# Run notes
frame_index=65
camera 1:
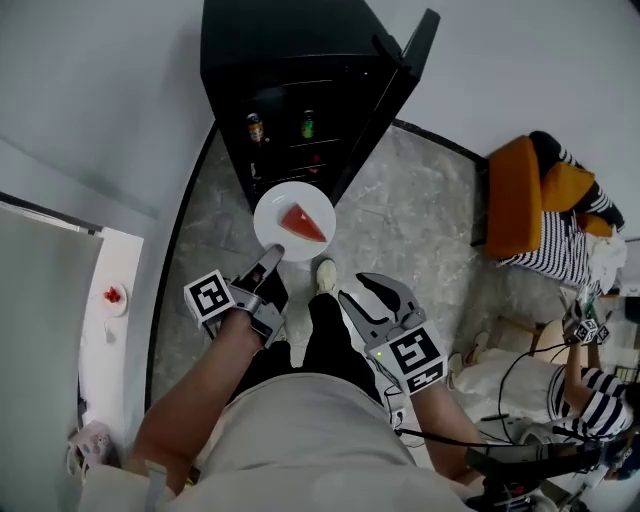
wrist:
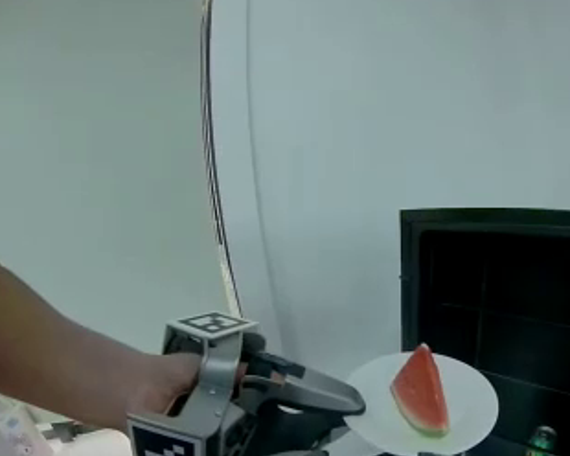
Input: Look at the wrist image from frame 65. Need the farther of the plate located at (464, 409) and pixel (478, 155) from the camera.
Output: That would be pixel (478, 155).
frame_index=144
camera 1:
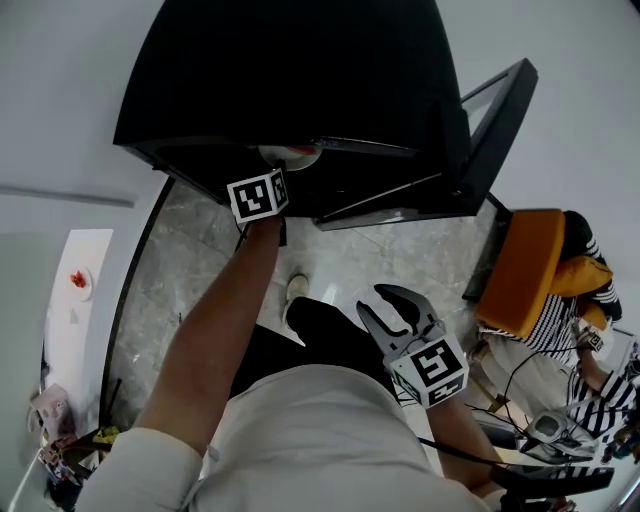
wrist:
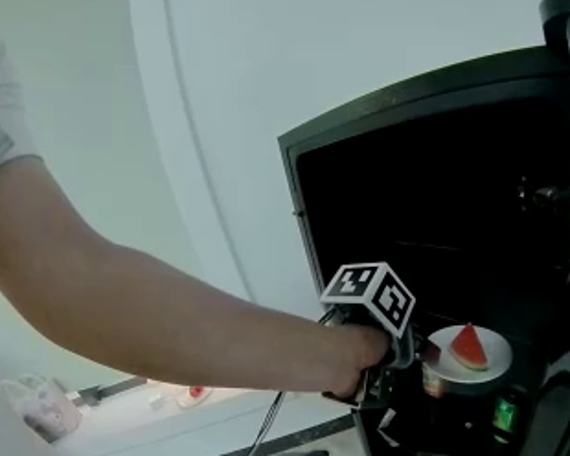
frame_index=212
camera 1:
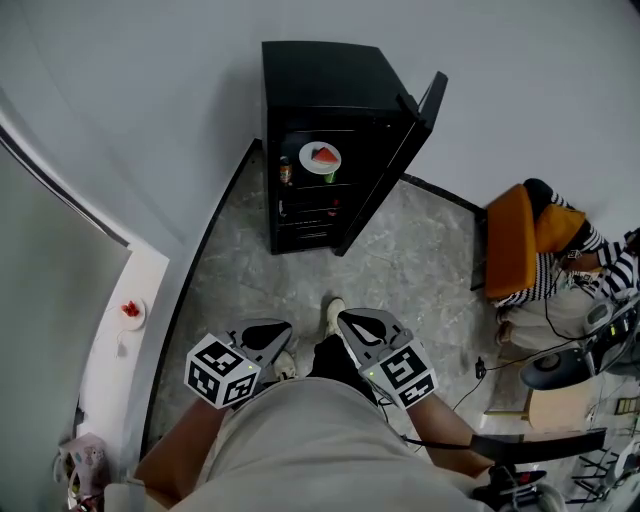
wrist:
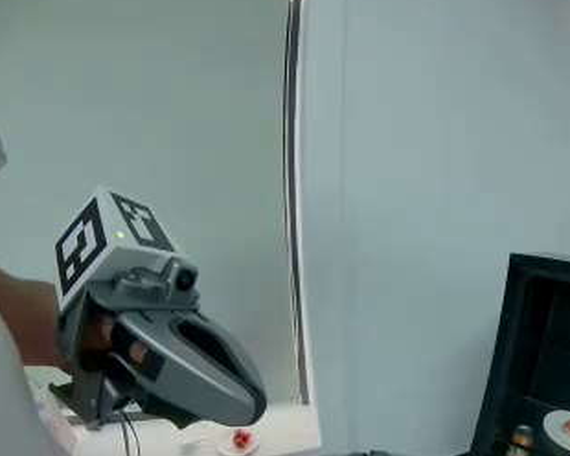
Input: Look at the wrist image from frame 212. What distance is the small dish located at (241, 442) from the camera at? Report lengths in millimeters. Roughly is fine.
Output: It's roughly 814 mm from the lens.
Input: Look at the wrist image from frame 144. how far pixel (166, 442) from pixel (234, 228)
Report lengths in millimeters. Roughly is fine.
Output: Roughly 903 mm in a straight line.
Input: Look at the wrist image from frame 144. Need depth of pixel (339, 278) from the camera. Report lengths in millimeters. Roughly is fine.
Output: About 330 mm.
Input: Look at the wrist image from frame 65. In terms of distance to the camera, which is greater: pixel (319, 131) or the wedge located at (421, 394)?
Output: My answer is pixel (319, 131).
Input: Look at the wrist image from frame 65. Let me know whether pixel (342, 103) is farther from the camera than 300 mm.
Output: Yes.
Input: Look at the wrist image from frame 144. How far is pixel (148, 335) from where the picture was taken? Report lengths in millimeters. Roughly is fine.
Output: Approximately 208 mm.
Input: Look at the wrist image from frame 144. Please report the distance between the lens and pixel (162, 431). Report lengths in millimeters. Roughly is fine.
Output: About 927 mm from the camera.
